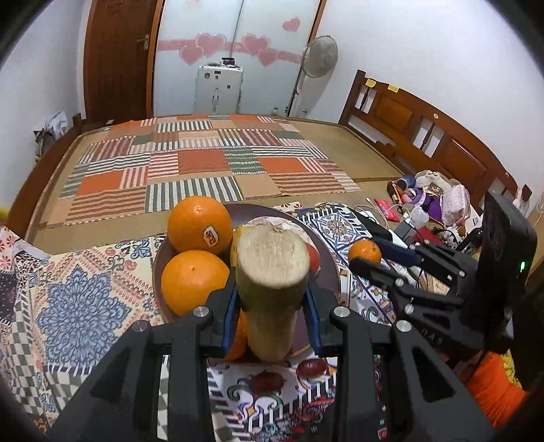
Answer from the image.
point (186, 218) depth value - 17.7 cm
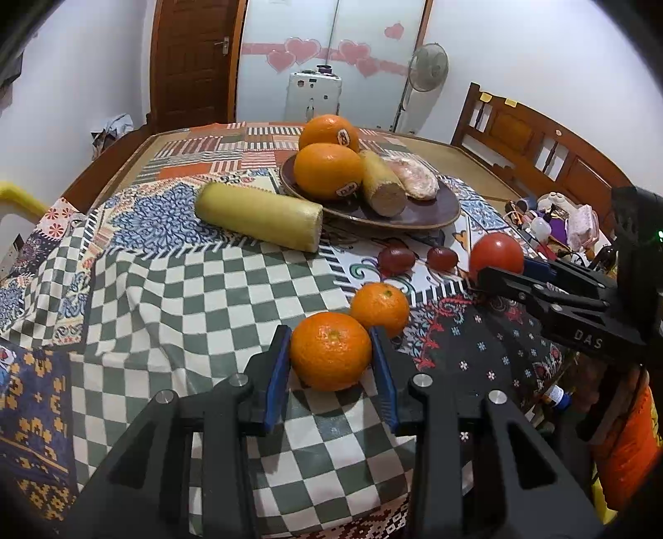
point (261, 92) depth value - 163.1 cm
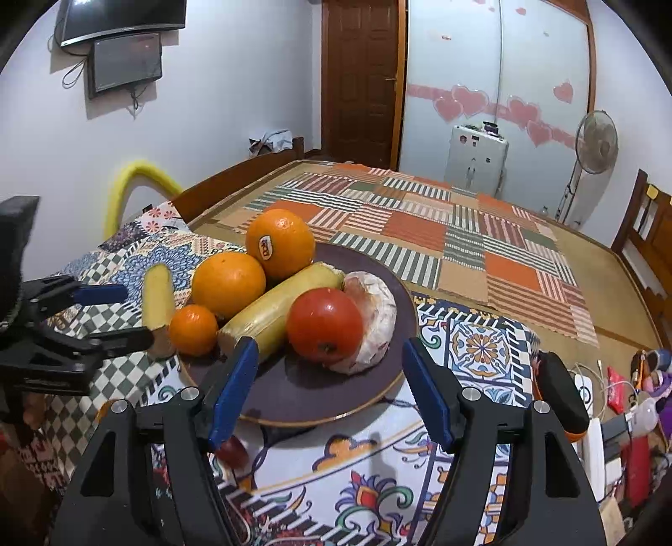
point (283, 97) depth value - 188.0 cm
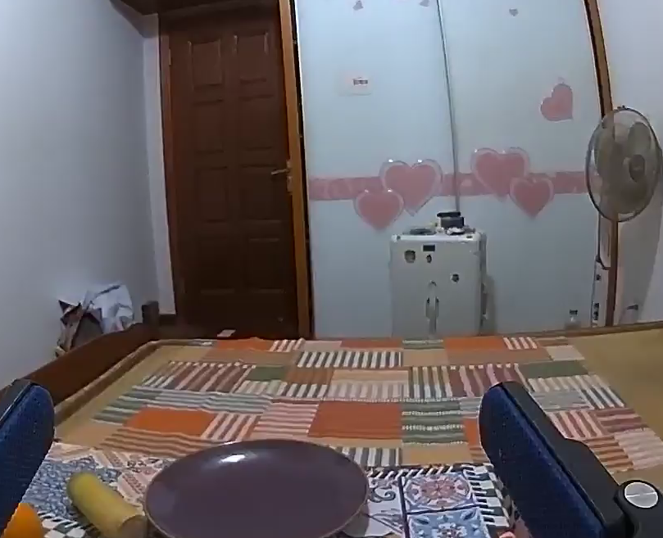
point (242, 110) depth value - 290.5 cm
